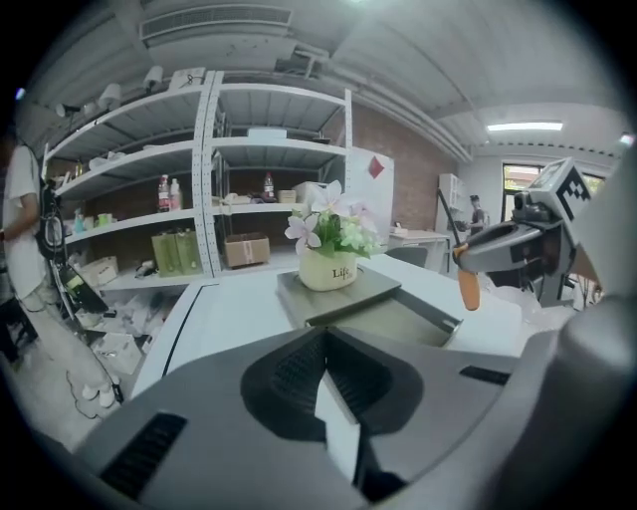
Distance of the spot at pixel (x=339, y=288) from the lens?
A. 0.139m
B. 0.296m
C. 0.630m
B
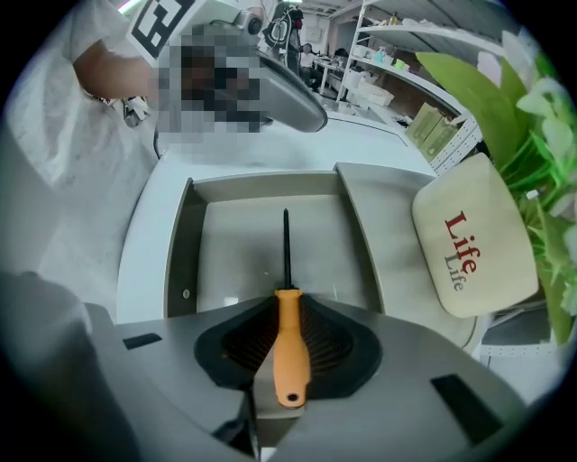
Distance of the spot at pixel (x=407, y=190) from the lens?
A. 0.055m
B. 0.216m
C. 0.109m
C
